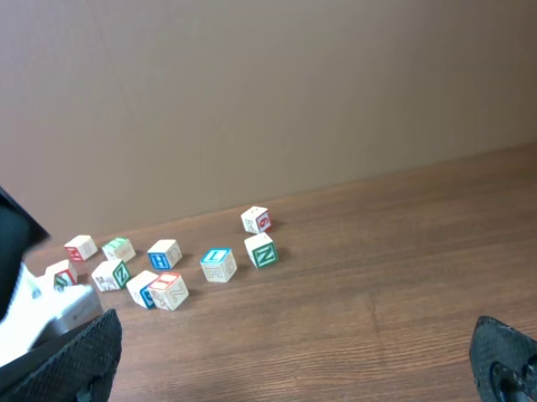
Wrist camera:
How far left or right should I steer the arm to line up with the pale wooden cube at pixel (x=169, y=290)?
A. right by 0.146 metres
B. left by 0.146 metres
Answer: B.
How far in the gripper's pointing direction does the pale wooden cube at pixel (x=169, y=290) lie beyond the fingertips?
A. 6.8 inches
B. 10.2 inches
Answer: B.
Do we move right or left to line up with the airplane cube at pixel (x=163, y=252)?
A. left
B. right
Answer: A.
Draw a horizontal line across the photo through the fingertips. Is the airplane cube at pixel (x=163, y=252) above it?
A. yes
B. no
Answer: A.
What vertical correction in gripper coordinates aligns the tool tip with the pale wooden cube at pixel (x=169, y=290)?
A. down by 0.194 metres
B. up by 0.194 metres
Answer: A.
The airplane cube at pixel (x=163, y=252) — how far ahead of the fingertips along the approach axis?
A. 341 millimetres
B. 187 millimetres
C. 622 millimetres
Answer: A.
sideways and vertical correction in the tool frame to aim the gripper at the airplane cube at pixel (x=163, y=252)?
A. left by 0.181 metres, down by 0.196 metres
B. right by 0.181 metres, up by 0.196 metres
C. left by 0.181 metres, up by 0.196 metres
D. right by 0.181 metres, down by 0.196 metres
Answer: A.
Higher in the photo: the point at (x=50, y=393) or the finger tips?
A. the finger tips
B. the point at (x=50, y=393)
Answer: A.
